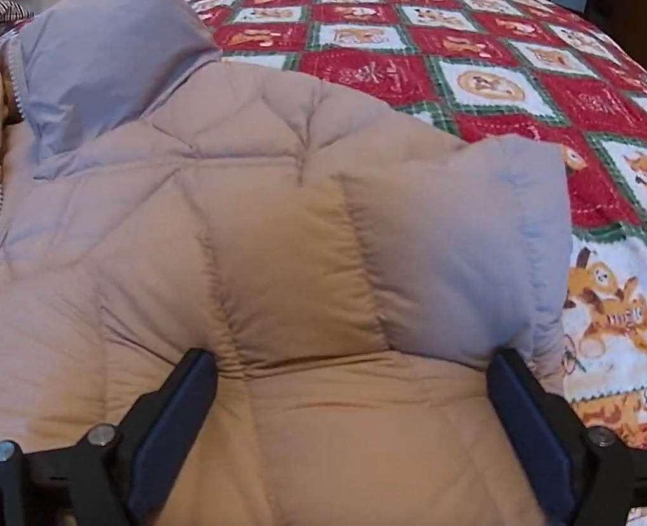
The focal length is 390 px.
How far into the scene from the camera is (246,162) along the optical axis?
0.508ft

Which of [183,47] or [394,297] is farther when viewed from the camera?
[183,47]

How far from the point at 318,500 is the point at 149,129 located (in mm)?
179

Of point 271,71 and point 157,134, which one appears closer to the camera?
point 157,134

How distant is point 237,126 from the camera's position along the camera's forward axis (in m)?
0.170

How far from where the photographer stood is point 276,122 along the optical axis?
0.555ft

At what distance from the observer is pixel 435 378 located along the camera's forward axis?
0.327 feet

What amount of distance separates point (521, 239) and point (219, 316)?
90 mm

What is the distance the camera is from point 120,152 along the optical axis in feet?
0.543

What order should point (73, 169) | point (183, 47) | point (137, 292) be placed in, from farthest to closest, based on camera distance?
point (183, 47) > point (73, 169) > point (137, 292)

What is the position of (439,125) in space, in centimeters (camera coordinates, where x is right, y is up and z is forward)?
(6.5, 7.8, 20.3)

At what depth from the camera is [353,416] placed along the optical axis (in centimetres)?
9.5

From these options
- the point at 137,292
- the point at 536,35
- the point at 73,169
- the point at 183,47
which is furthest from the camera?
the point at 536,35

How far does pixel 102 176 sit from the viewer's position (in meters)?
0.156

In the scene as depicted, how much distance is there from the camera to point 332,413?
9.6cm

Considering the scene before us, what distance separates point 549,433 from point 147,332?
0.114 meters

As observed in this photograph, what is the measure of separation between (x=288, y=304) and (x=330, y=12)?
1.286 ft

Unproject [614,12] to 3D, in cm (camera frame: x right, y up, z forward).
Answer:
(182.6, 160.0, 154.9)

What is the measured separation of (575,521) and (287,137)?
0.165 m

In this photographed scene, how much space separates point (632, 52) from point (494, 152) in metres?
2.566

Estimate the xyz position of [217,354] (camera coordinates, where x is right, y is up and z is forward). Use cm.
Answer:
(-3.1, -2.7, 10.9)

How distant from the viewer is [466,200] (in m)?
0.101

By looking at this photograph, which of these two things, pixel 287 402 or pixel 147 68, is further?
pixel 147 68
